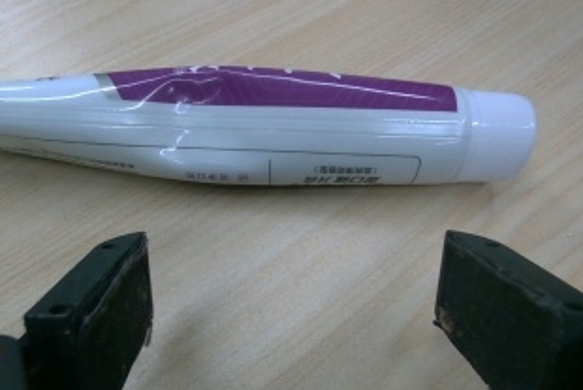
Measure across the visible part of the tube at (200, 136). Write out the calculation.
Actual size ≈ 3.5 cm
Edges: (200, 66), (200, 181)
Size in pixels = 181 − 66 = 115 px
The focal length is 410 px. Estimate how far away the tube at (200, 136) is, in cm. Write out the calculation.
Depth = focal length × actual size ÷ size in pixels = 410 × 3.5 ÷ 115 = 12.5 cm
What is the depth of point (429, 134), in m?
0.12
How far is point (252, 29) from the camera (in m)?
0.18
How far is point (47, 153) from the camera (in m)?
0.13
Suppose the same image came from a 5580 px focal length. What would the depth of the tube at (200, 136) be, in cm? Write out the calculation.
Depth = focal length × actual size ÷ size in pixels = 5580 × 3.5 ÷ 115 = 169.8 cm
